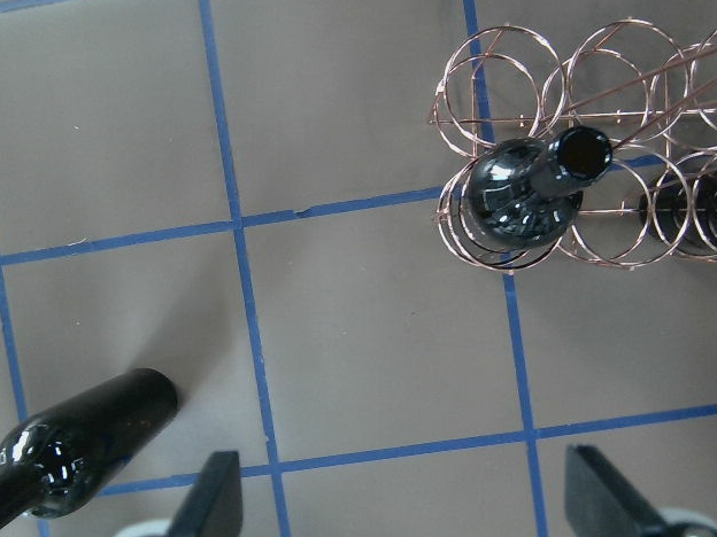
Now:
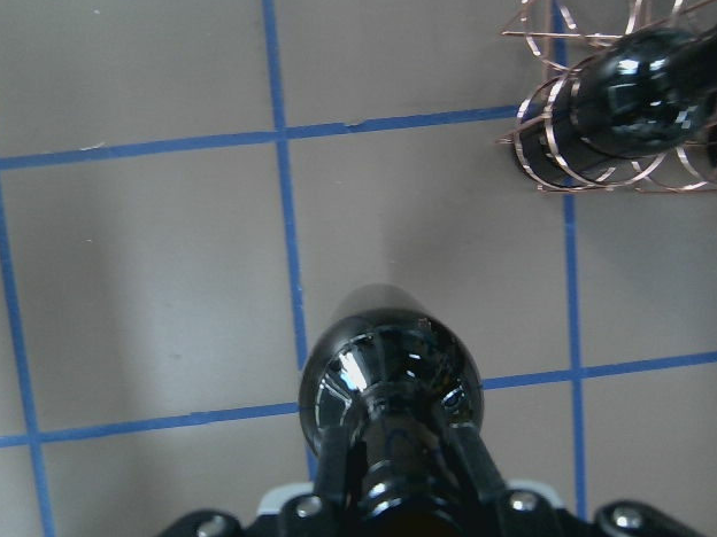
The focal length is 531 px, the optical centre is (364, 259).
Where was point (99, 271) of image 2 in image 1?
[86, 351]
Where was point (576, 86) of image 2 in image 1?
[465, 186]
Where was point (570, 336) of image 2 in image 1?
[519, 398]
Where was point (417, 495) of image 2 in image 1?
moved
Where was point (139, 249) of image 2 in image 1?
[120, 330]
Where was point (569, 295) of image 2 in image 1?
[515, 359]
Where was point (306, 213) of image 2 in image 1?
[263, 293]
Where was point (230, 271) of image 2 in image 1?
[199, 347]
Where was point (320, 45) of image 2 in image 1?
[268, 143]
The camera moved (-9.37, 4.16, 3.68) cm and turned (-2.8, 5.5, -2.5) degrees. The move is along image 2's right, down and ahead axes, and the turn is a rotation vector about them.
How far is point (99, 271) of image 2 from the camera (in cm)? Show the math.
Same point in image 1: (86, 351)
Lens distortion: small
Corrected for the turn = (86, 351) rotated by (2.8, -5.5, 2.5) degrees = (16, 315)
Parallax in x = 16 - 99 = -83 px
Pixels from centre = 16 - 364 = -348 px
Depth = (focal length * move right - pixels from centre * move ahead) / parallax = (531 * (-9.37) - (-348) * 3.68) / (-83) = (-4975.47 - (-1280.64)) / (-83) = -3694.83 / (-83) = 44.5 cm
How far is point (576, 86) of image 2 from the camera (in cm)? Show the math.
Same point in image 1: (465, 186)
Lens distortion: small
Corrected for the turn = (465, 186) rotated by (2.8, -5.5, 2.5) degrees = (417, 164)
Parallax in x = 417 - 576 = -159 px
Pixels from centre = 417 - 364 = 53 px
Depth = (focal length * move right - pixels from centre * move ahead) / parallax = (531 * (-9.37) - 53 * 3.68) / (-159) = (-4975.47 - 195.04) / (-159) = -5170.51 / (-159) = 32.5 cm
